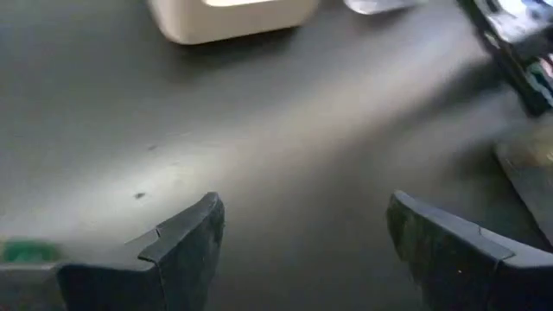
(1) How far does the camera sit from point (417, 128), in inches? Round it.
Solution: 15 inches
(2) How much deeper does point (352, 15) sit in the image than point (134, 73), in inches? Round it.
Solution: 5 inches
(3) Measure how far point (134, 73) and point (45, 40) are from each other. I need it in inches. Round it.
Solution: 3 inches
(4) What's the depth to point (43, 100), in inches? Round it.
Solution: 9 inches
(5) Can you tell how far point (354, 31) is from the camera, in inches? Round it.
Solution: 16 inches
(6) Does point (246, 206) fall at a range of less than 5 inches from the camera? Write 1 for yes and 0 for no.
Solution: 0
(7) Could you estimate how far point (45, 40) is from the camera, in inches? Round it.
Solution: 10 inches
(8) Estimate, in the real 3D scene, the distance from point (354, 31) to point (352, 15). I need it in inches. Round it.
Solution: 1 inch
